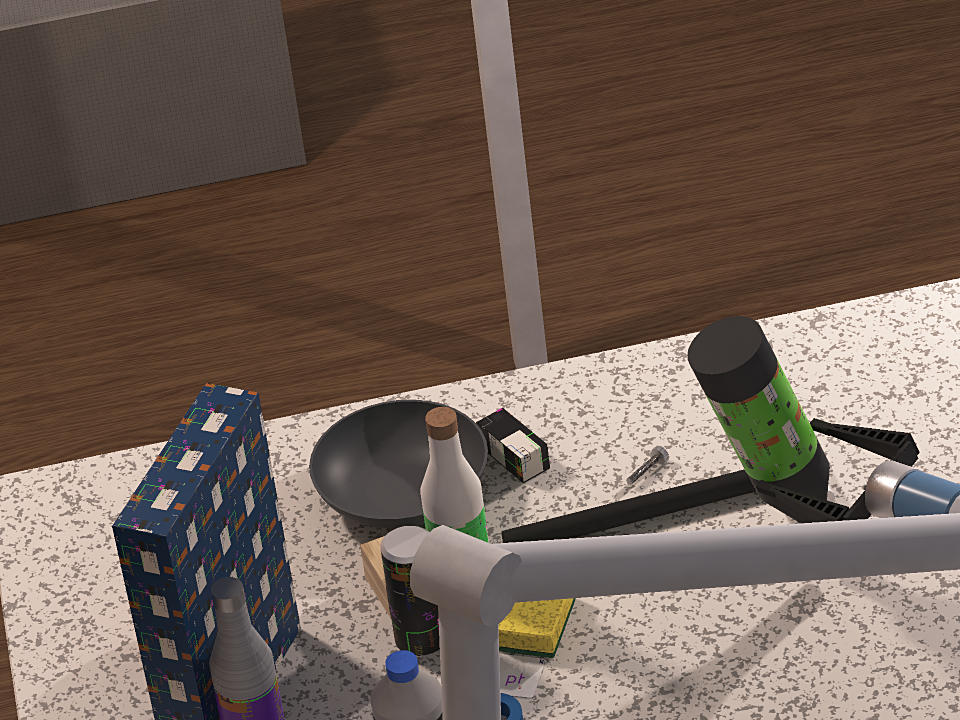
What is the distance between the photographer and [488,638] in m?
3.032

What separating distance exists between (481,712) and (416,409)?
2.495 feet

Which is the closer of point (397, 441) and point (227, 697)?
point (227, 697)

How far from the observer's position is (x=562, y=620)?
139.84 inches

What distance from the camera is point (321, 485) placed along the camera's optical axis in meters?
3.720

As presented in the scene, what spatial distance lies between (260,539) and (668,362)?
0.597m

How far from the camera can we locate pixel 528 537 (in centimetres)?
364.2

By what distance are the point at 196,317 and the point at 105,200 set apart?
34.0 centimetres

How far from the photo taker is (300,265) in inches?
218.22

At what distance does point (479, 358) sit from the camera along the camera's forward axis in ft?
17.486

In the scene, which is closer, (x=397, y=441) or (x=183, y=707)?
(x=183, y=707)

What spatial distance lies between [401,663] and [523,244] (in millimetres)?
1840

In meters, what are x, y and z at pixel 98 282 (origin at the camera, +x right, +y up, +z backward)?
(-0.588, 0.120, -5.560)

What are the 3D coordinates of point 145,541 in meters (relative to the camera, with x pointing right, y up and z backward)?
(-0.304, -0.165, -3.276)

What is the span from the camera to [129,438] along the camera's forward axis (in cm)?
526.8

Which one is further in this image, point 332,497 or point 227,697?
point 332,497

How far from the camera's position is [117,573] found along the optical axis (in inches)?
145.35
